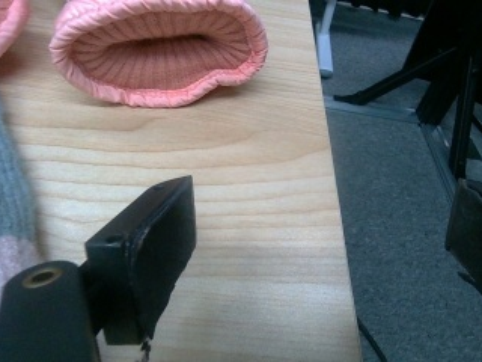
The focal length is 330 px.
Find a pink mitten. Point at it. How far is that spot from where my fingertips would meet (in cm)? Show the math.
Where the fingertips would meet: at (314, 199), depth: about 11.2 cm
Pink mitten: at (146, 53), depth: about 15.9 cm
Forward = object depth - fingertip depth = 15.9 - 11.2 = 4.7 cm
Right of the fingertips: about -7.8 cm
Down from the fingertips: about -6.9 cm
Straight-line distance = sqrt(forward^2 + right^2 + down^2) = sqrt(4.7^2 + (-7.8)^2 + (-6.9)^2) = 11.4 cm
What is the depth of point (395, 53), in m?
1.66
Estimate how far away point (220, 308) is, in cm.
11.3
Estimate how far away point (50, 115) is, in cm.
15.7
